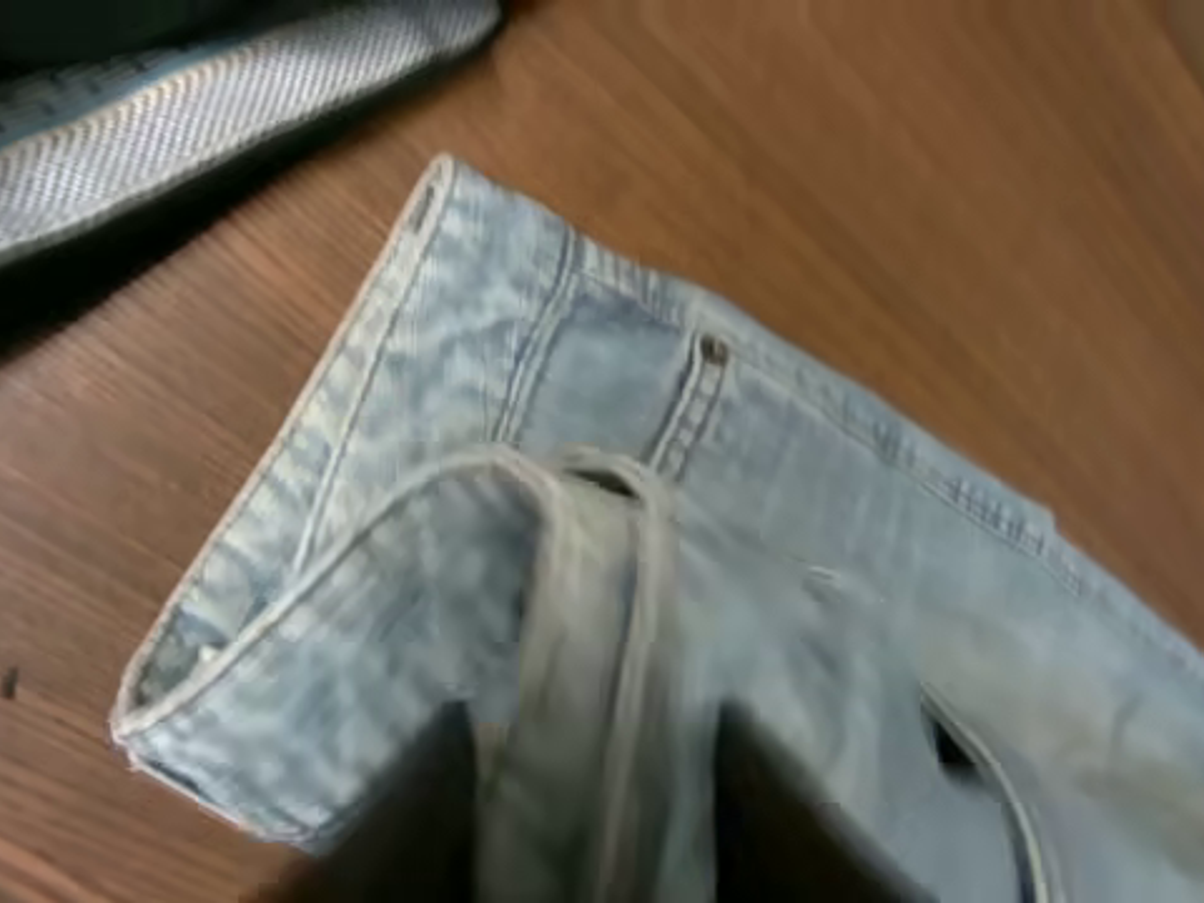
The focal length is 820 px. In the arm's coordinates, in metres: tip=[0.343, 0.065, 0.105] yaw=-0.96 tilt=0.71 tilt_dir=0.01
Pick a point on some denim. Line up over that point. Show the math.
Denim: at (628, 430)
Where the gripper would land: (389, 638)
Gap right in the picture ≈ 0.067 m
Gap up in the picture ≈ 0.056 m
Picture right, in the arm's axes = (cos(yaw), sin(yaw)) = (cos(-0.96), sin(-0.96)) = (0.574, -0.819)
Picture up, in the arm's axes = (-sin(yaw), cos(yaw)) = (0.819, 0.574)
Move = gap right × picture right + gap up × picture up = 0.067 × (0.574, -0.819) + 0.056 × (0.819, 0.574) = (0.084, -0.023) m
New position = tip + move = (0.343, 0.065) + (0.084, -0.023) = (0.427, 0.042) m
Length of the move = √(0.084² + (-0.023)²) = 0.087 m
Lined up before moving (within 0.02 m)? 0.087 ≥ 0.02, so no
